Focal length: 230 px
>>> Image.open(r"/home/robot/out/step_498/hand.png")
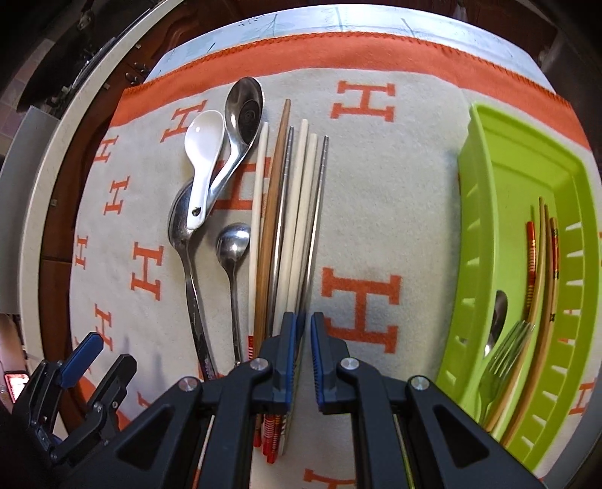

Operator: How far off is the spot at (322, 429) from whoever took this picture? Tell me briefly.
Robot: The camera is 0.119 metres from the spot at (322, 429).
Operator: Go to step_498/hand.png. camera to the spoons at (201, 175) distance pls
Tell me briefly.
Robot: Depth: 0.141 metres.
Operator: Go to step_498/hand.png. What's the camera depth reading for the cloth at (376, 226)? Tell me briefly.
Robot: Roughly 0.126 metres from the viewpoint.
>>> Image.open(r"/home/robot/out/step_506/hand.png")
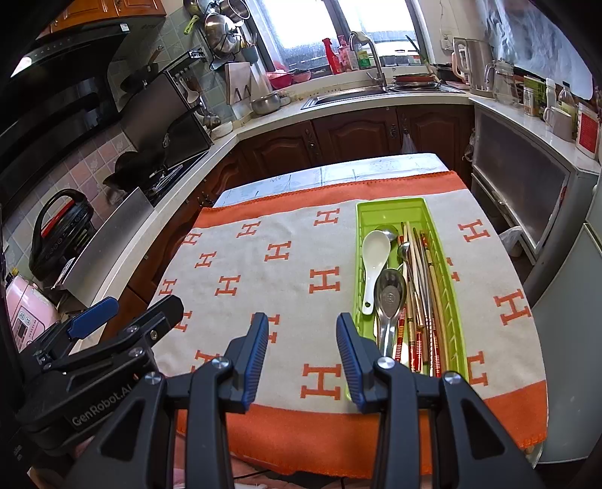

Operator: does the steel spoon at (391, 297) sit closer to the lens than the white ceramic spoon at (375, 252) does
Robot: Yes
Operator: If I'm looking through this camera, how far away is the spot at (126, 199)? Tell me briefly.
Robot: The depth is 0.465 metres.
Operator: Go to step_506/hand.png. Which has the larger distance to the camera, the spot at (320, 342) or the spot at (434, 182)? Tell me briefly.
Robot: I think the spot at (434, 182).
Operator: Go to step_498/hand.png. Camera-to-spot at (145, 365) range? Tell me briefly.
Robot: About 0.157 metres.
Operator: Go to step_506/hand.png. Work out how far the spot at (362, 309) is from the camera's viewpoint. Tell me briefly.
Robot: Looks like 0.263 metres.
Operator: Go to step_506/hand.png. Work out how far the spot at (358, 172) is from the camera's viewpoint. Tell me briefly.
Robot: Around 0.535 metres.
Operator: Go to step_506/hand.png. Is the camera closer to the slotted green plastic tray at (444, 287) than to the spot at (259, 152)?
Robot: Yes
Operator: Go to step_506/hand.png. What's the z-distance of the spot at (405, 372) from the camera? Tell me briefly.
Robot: The depth is 0.069 metres.
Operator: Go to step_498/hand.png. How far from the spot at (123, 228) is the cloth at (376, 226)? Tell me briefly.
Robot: They're about 0.229 metres apart.
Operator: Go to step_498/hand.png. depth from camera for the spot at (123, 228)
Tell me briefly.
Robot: Roughly 0.179 metres from the viewpoint.
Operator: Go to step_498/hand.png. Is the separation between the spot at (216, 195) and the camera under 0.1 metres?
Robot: No
